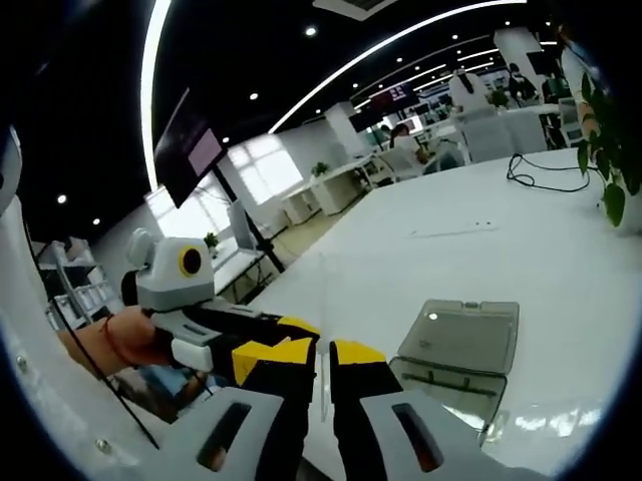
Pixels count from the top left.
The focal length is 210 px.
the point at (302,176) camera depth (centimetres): 565
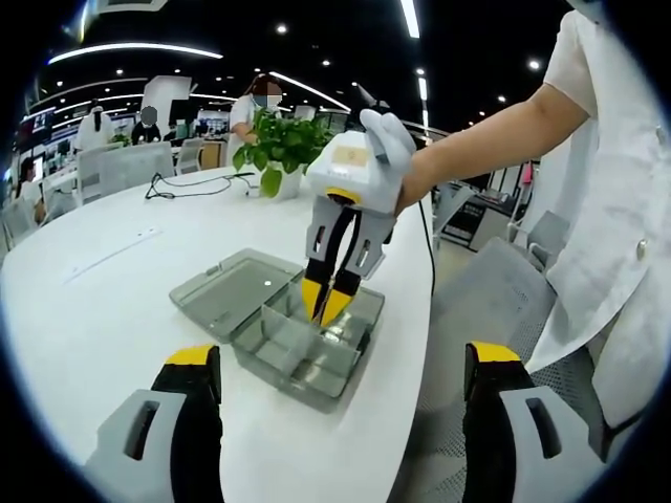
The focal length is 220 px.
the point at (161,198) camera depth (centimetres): 56
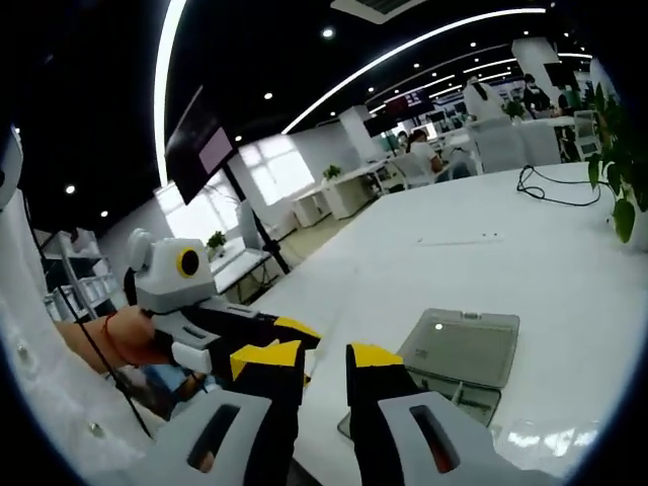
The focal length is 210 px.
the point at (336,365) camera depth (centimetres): 34
